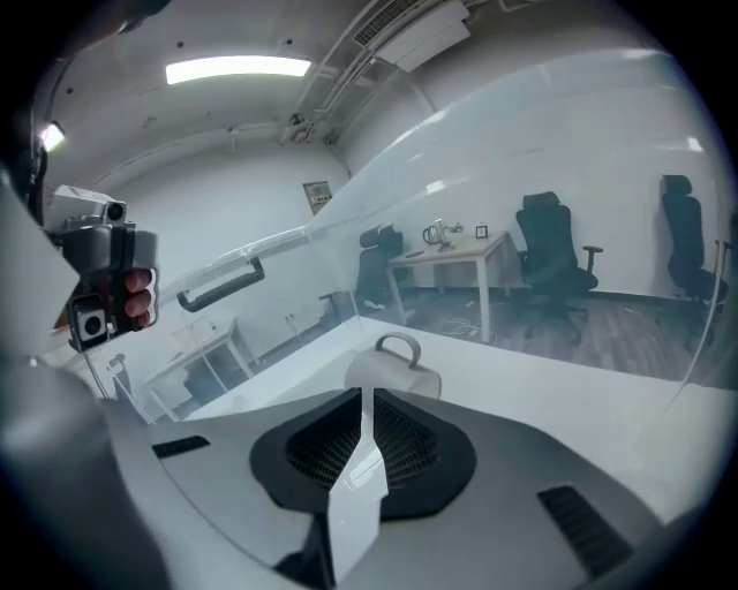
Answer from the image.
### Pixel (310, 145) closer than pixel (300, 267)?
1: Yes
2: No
2: No

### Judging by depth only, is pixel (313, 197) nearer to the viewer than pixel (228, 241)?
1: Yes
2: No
2: No

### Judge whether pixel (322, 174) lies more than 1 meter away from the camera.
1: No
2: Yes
2: Yes

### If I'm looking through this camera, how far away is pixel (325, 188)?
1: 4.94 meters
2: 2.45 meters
2: 2.45 meters

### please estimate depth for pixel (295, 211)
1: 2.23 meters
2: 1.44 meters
1: 2.23 meters

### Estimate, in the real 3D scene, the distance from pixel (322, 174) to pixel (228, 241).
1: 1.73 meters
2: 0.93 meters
1: 1.73 meters

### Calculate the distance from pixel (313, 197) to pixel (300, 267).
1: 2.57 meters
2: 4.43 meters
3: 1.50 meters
1: 2.57 meters

